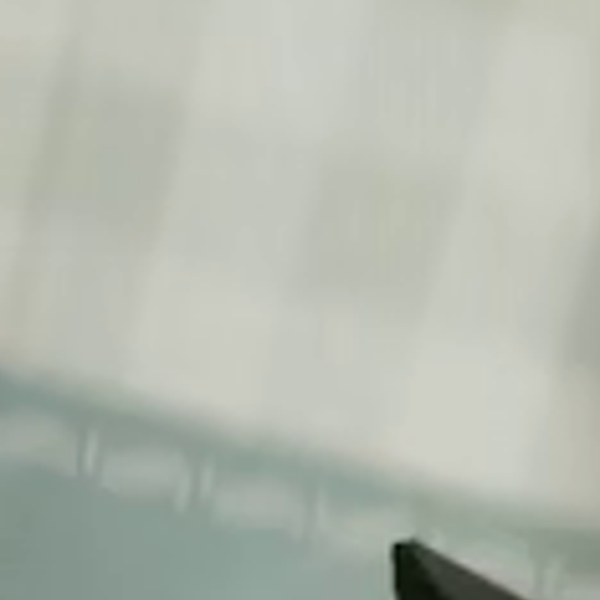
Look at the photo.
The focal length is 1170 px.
(1) Estimate the camera's range to the spot at (23, 305). (Unit: inches) Roughly is fine.
Solution: 14 inches.
(2) Depth to the spot at (356, 258), please. (Unit: inches) Roughly is fine.
Solution: 14 inches.
(3) How far away from the viewer does the spot at (464, 120) sit in inches? Roughly is fine.
Solution: 14 inches.
